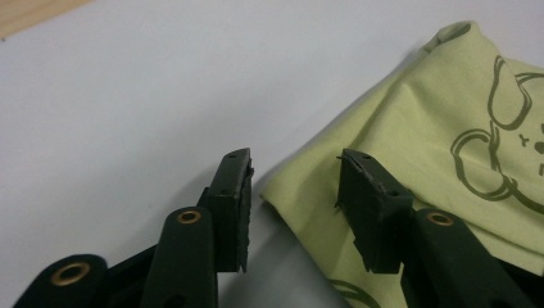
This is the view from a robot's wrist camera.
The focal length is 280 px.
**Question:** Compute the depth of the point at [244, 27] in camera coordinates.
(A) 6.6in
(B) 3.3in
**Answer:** (A)

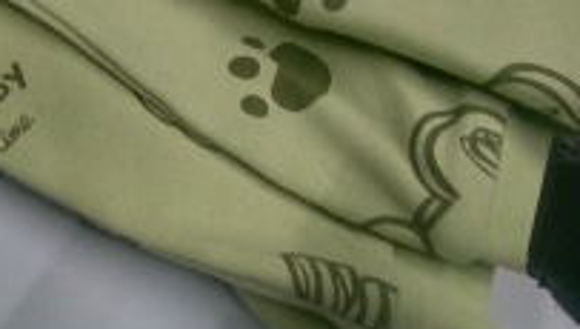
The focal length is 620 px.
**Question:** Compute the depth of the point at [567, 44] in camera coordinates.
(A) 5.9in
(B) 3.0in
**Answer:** (A)

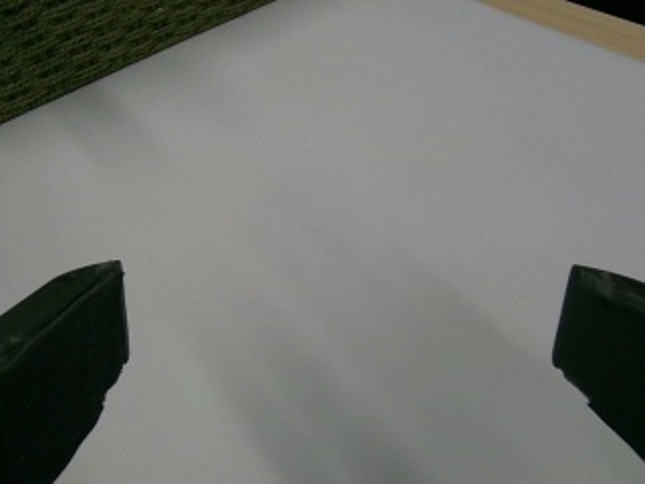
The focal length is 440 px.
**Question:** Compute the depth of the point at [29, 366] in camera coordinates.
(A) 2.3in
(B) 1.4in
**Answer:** (A)

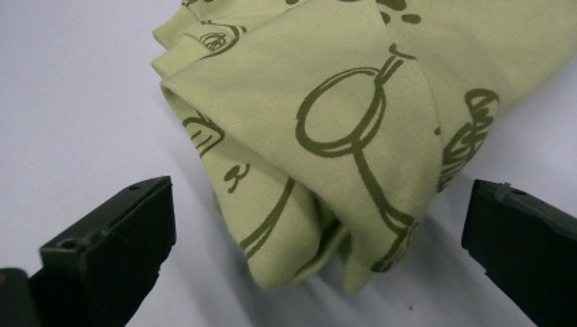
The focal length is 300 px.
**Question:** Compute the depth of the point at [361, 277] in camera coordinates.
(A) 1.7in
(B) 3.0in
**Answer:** (B)

